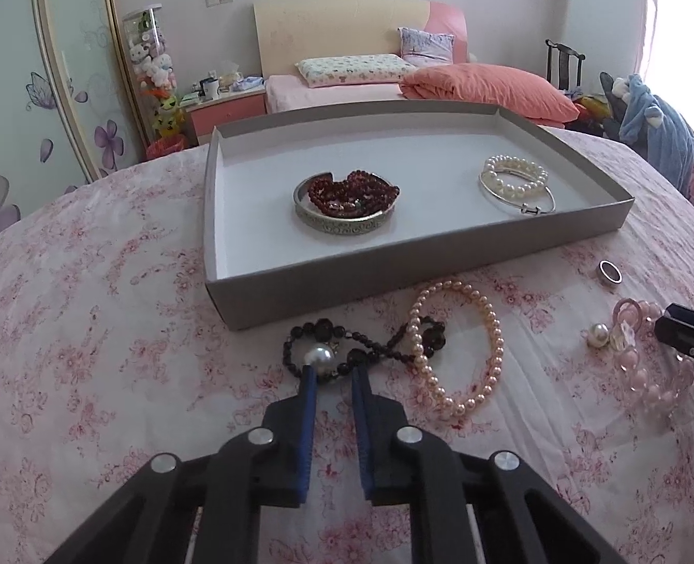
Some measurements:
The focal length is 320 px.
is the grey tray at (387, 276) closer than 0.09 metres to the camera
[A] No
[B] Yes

A

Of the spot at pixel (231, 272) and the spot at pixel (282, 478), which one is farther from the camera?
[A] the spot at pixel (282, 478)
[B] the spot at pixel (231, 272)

B

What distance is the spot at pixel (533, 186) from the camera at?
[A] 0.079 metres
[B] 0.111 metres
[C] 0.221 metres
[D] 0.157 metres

C

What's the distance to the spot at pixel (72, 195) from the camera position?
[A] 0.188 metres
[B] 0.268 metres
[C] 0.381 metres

B

